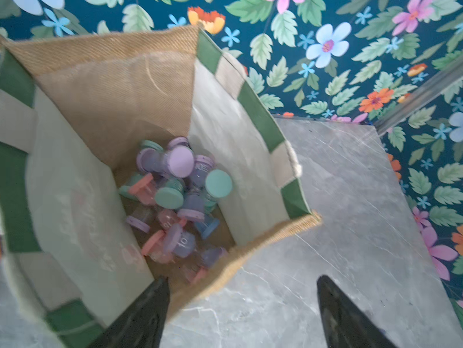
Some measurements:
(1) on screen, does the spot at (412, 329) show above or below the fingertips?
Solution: below
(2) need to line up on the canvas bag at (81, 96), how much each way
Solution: 0.182 m left / 0.064 m up
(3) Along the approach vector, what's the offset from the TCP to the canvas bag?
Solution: approx. 0.165 m
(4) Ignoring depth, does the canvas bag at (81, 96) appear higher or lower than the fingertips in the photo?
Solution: higher
